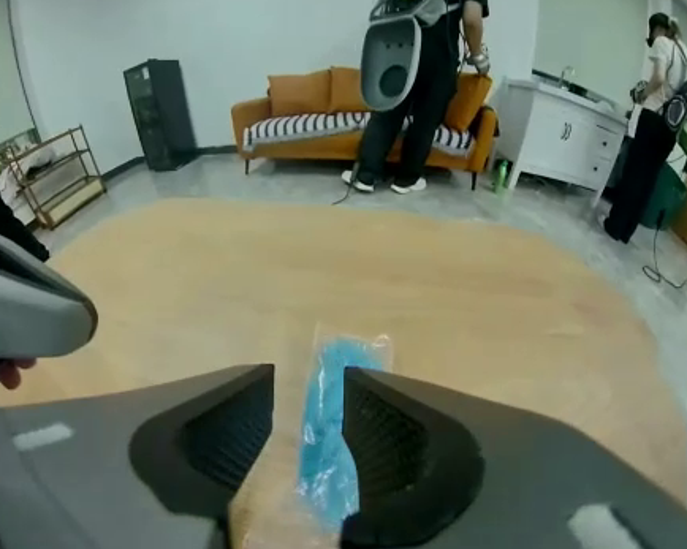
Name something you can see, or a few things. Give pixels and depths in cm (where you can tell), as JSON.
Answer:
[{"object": "wrapper", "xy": [334, 397], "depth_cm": 15.0}, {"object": "backpack", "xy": [420, 41]}, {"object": "orange sofa", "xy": [328, 105], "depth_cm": 153.3}, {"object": "black speaker", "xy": [159, 111], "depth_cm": 143.3}]

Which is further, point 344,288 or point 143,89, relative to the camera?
point 143,89

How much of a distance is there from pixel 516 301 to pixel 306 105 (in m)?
1.892

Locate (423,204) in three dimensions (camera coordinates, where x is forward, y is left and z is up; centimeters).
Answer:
(132.9, -46.5, 39.1)

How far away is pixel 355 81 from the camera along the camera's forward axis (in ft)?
4.676

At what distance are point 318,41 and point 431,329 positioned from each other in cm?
218.8

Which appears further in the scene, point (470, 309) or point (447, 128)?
point (447, 128)

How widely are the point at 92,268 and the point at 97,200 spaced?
226.8cm

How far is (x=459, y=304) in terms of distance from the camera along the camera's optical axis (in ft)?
0.830

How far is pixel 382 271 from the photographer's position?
0.942 feet

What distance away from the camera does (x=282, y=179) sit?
1.564m

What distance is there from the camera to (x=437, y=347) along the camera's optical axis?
217 mm

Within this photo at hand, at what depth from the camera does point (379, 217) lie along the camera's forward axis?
0.375 metres

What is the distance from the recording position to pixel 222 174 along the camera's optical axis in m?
1.669

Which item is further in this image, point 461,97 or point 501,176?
point 501,176

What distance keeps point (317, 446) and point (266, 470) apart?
4.8 cm

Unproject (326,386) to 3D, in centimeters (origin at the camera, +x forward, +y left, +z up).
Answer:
(15.6, 1.0, -7.6)

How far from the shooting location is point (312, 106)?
154.8 cm
